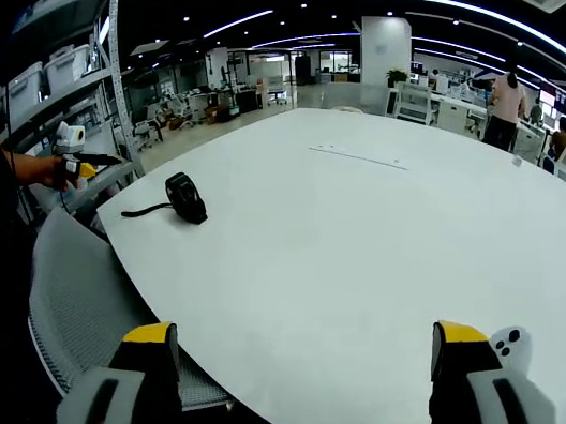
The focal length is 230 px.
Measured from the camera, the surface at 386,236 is 33.2 centimetres away.
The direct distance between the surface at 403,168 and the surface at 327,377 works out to 51.3 centimetres.
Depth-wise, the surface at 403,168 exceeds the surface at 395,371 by 34.8 centimetres.
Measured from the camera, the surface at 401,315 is 22.1 centimetres away.
